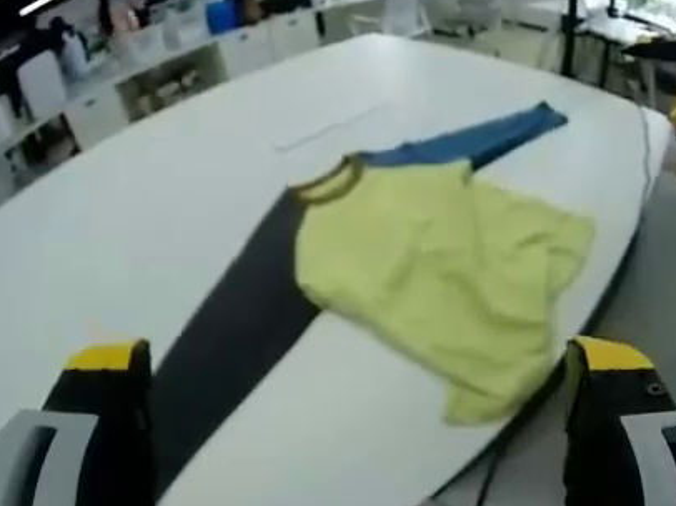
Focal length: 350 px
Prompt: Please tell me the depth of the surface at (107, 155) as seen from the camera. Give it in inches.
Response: 32.1

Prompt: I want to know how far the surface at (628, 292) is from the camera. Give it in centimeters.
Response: 30.6

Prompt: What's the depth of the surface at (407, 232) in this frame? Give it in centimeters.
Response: 43.8

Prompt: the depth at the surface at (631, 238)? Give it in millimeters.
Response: 351

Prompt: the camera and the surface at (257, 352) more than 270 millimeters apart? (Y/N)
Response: Y

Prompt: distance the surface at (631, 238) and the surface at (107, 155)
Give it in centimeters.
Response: 116.9

